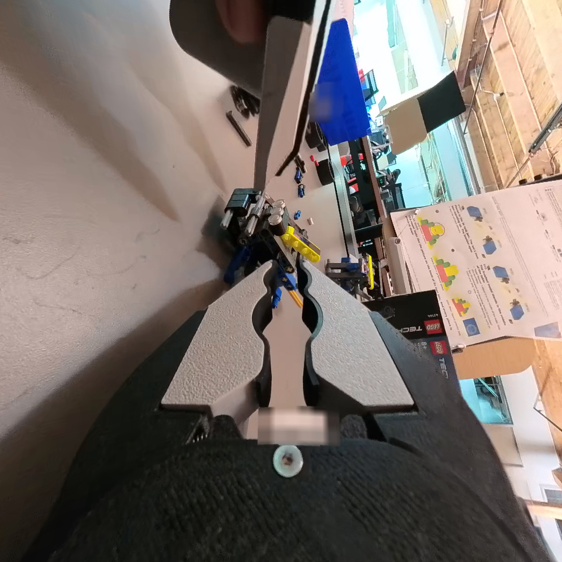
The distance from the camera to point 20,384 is 7 centimeters.
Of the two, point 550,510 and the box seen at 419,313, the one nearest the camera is the box seen at 419,313.
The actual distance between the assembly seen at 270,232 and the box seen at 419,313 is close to 32 centimeters.
